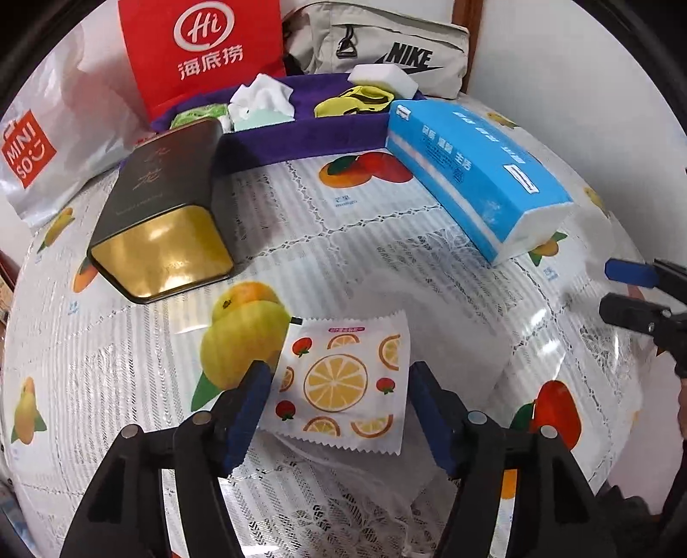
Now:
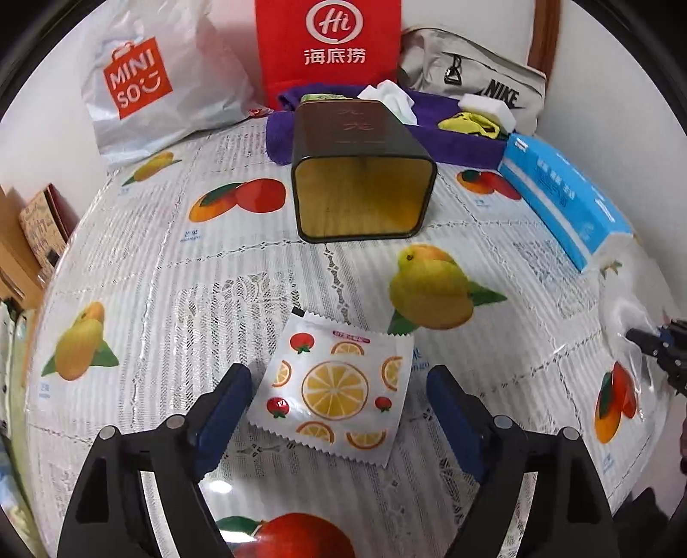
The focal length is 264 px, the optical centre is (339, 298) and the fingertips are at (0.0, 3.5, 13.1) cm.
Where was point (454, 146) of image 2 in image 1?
[314, 136]
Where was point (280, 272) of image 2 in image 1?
[122, 342]
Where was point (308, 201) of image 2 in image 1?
[127, 269]
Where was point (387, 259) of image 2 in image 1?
[203, 311]
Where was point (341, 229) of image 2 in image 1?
[167, 285]
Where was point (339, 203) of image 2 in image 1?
[157, 262]
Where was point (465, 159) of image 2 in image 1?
[335, 146]
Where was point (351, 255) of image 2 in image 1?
[172, 313]
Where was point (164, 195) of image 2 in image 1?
[61, 262]
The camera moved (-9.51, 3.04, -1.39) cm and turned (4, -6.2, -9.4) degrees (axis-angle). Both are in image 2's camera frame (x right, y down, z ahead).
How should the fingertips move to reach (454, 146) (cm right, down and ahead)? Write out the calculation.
Match in image 1: (314, 136)
Lens distortion: too large to triangulate
Depth by eye ~ 22.4 cm
Right of the camera ~ 12.0 cm
Down from the camera ~ -16.0 cm
Offset = (right, down, depth) - fingertips = (12.0, -16.0, 22.4) - (0.0, 3.5, 13.1) = (12.0, -19.5, 9.3) cm
Is that point where the fingertips would close? no
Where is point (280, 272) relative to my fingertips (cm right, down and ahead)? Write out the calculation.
Match in image 1: (122, 342)
Lens distortion: too large to triangulate
Depth by eye ~ 15.4 cm
Right of the camera = (x - centre x) * depth / focal length = (280 - 339) * 15.4 / 264 = -3.4 cm
Down from the camera = (y - centre y) * depth / focal length = (272 - 298) * 15.4 / 264 = -1.5 cm
Offset = (right, down, depth) - fingertips = (-3.4, -1.5, 15.4) - (0.0, 3.5, 13.1) = (-3.4, -5.0, 2.3) cm
Is that point where the fingertips would close? no
